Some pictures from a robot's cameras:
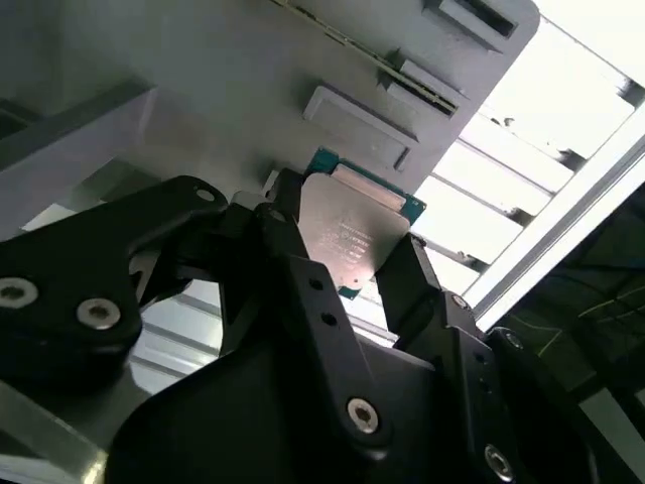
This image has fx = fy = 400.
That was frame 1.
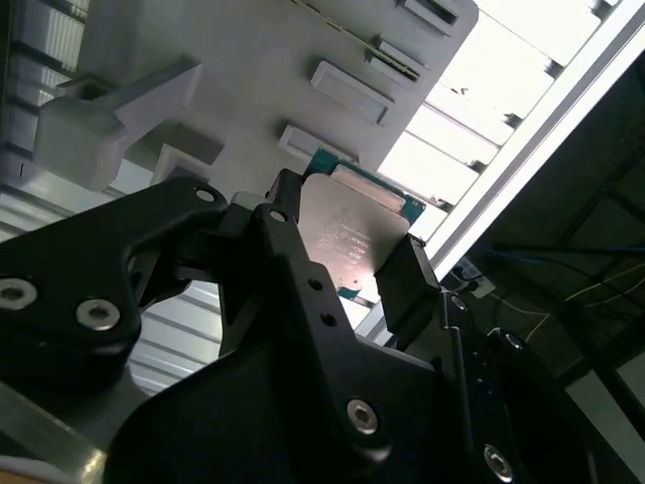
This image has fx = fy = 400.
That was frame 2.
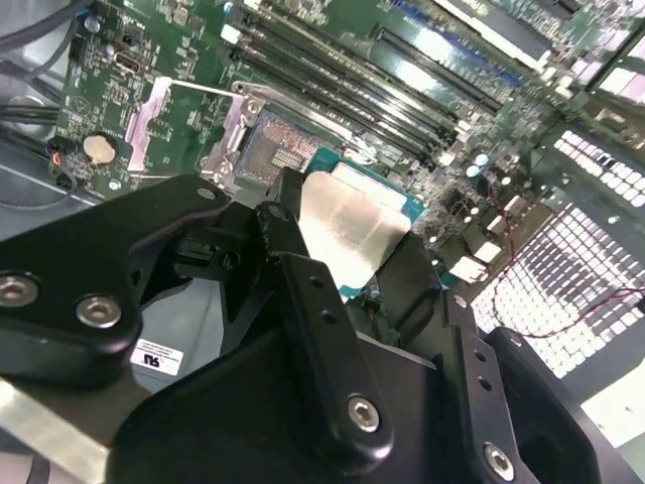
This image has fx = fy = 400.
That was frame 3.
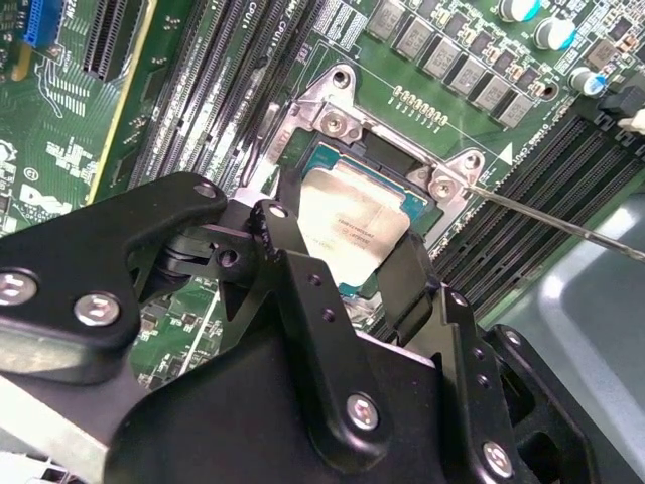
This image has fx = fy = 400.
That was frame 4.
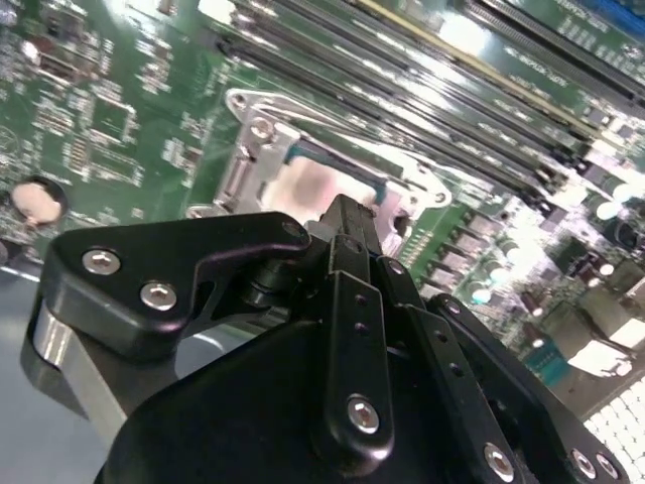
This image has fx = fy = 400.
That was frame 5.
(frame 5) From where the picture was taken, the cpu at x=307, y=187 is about 16.9 cm away.
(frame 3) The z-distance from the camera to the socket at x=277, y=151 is 26.7 cm.
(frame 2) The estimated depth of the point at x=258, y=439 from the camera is 6.0 cm.
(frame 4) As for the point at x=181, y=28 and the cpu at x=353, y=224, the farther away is the cpu at x=353, y=224.
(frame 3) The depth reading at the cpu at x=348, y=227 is 14.7 cm.
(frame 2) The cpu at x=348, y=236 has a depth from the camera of 14.6 cm.
